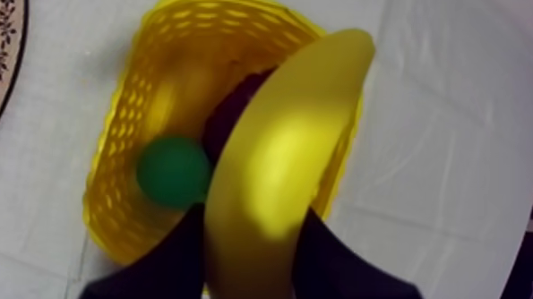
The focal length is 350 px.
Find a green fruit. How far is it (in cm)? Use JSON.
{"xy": [173, 166], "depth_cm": 26.6}
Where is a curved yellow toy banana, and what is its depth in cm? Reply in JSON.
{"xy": [296, 120], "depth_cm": 9.9}
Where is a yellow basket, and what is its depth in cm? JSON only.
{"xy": [217, 34], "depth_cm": 29.8}
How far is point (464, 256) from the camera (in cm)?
44.9
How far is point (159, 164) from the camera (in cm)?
26.5
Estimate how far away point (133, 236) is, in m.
0.248
